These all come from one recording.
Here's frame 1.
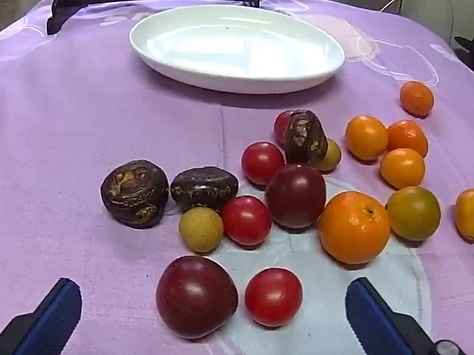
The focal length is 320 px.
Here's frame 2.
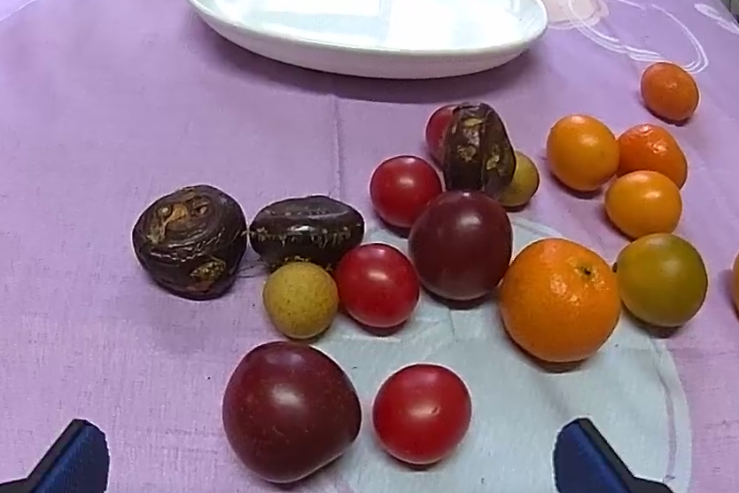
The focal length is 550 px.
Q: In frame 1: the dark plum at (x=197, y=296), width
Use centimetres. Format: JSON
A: {"estimate_cm": 3.8}
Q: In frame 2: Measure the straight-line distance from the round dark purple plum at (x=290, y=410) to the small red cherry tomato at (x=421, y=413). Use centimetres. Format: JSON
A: {"estimate_cm": 3.9}
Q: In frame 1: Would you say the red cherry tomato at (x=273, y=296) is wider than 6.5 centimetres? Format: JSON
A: {"estimate": false}
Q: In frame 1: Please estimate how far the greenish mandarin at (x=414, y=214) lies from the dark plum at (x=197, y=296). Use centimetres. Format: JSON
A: {"estimate_cm": 15.1}
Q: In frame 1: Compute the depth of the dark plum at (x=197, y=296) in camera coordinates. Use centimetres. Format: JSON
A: {"estimate_cm": 13.7}
